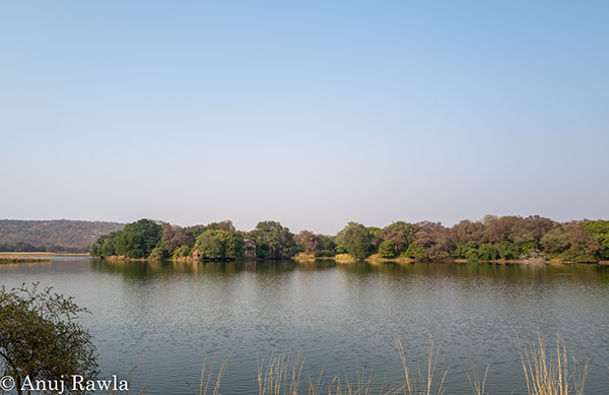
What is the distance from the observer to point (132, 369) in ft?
49.2

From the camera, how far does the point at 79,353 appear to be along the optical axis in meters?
9.43

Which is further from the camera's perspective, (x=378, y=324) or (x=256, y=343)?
(x=378, y=324)

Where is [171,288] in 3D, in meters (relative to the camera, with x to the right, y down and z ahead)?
(-12.37, 8.47, 38.97)

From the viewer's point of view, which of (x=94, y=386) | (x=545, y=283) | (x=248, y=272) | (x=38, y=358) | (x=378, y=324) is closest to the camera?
(x=38, y=358)

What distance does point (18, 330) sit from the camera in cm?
816

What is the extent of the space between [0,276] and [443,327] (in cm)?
5002

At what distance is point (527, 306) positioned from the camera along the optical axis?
2788 cm

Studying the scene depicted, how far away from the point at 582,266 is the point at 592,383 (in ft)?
201

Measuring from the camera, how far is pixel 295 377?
14328 mm

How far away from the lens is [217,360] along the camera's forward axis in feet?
52.5

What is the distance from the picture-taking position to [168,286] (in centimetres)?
4062

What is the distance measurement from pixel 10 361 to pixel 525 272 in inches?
2269

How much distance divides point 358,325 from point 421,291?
49.9 ft

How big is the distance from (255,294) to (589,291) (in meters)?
27.2

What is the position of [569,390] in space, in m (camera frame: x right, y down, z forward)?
(8.00, 5.81, 12.67)

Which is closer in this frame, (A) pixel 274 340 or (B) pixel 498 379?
(B) pixel 498 379

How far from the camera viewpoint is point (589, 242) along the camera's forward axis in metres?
70.9

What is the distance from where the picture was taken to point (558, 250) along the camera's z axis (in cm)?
7738

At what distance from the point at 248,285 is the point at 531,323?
89.1 feet

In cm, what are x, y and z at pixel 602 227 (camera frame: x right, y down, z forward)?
(5198, 531, 7338)

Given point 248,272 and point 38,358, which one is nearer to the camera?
point 38,358

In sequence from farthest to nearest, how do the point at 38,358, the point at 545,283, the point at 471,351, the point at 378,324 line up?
the point at 545,283, the point at 378,324, the point at 471,351, the point at 38,358
